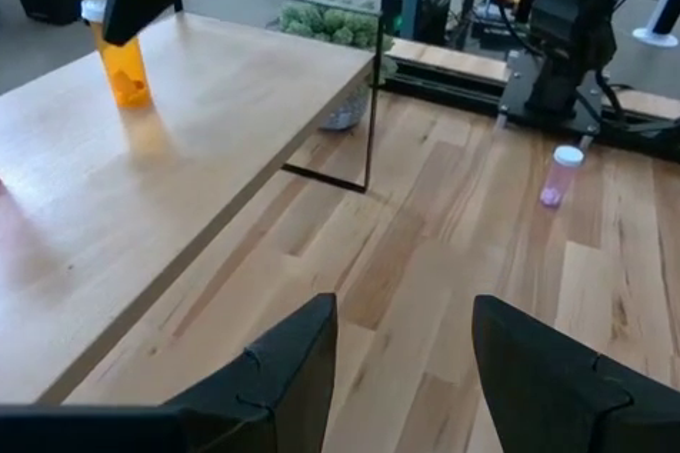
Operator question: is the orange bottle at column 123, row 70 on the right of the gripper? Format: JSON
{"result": false}
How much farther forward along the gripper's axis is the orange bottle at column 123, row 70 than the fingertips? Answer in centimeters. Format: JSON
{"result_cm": 21.5}
